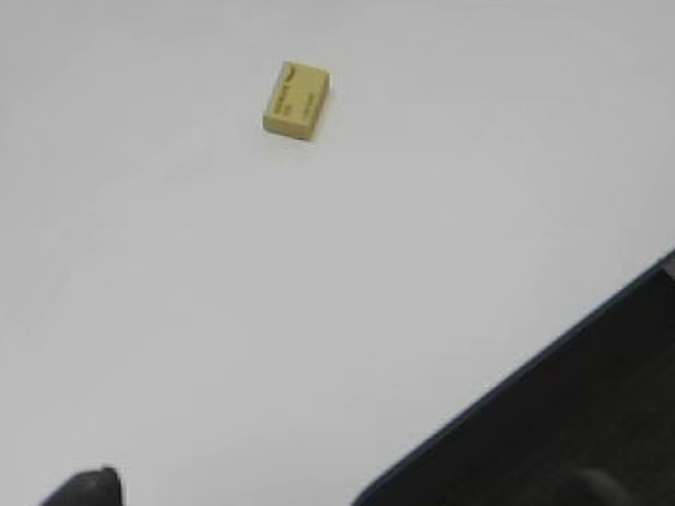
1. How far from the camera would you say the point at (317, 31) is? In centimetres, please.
About 44.0 centimetres.
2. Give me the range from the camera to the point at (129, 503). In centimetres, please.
About 32.3 centimetres.
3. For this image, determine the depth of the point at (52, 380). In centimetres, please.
About 34.5 centimetres.
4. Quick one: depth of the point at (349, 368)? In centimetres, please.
About 35.3 centimetres.
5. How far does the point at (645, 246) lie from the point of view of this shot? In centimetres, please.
About 38.6 centimetres.
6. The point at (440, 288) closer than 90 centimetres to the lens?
Yep.
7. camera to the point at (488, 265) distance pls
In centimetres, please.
About 37.9 centimetres.
